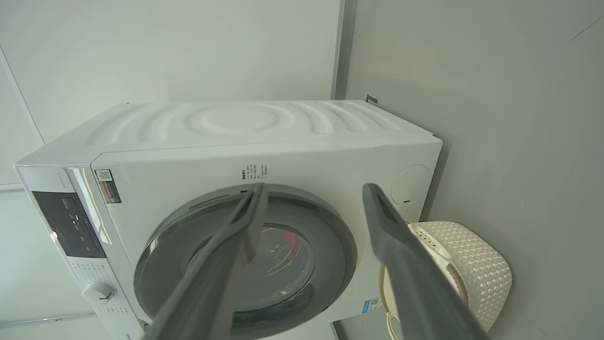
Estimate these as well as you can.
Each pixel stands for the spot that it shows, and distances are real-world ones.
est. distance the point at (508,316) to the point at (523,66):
430mm
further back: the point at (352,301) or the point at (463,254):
the point at (352,301)
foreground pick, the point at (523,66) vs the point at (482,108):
the point at (523,66)
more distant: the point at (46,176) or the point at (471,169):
the point at (471,169)
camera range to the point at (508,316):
405mm
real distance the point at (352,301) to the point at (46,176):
750mm
